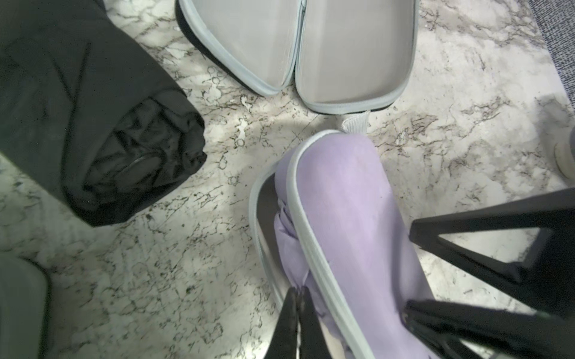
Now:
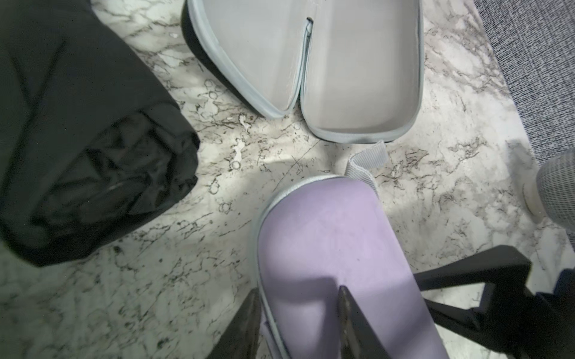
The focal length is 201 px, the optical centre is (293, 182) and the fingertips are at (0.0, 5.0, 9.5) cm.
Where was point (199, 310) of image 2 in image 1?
[217, 265]
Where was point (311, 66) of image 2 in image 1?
[306, 43]
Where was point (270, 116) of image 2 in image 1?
[266, 94]
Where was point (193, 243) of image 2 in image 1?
[208, 211]
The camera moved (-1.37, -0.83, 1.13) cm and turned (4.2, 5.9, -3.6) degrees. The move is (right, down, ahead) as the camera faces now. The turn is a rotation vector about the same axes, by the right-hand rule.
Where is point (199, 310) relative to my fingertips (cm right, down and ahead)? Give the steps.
In image 1: (217, 265)
Lens distortion: small
With the camera's turn undone = (217, 265) rotated by (-4.2, -5.9, 3.6) degrees = (183, 281)
Parallax in y = 281 − 310 = -29 px
Pixels from centre = 281 − 182 = 99 px
Depth = (focal length × move down − pixels from centre × move ahead) / parallax = (201 × (-0.83) − 99 × 1.13) / (-29) = (-166.83 − 111.87) / (-29) = -278.7 / (-29) = 9.6 cm
Right of the camera ≈ -4.5 cm
Down from the camera ≈ 5.7 cm
From the fingertips = (right, down, depth) − fingertips = (-4.5, 5.7, 9.6) − (0.0, 5.0, 9.5) = (-4.5, 0.7, 0.1) cm
Would the fingertips close on that exact spot? maybe
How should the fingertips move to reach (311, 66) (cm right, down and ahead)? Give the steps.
In image 1: (306, 43)
Lens distortion: small
With the camera's turn undone = (306, 43) rotated by (-4.2, -5.9, 3.6) degrees = (293, 65)
Parallax in x = 293 − 311 = -18 px
Pixels from centre = 293 − 293 = 0 px
Depth = (focal length × move right − pixels from centre × move ahead) / parallax = (201 × (-1.37) − 0 × 1.13) / (-18) = (-275.37 − 0) / (-18) = -275.37 / (-18) = 15.3 cm
Right of the camera ≈ 1.4 cm
Down from the camera ≈ -8.3 cm
From the fingertips = (right, down, depth) − fingertips = (1.4, -8.3, 15.3) − (0.0, 5.0, 9.5) = (1.4, -13.3, 5.8) cm
Would the fingertips close on that exact spot? no
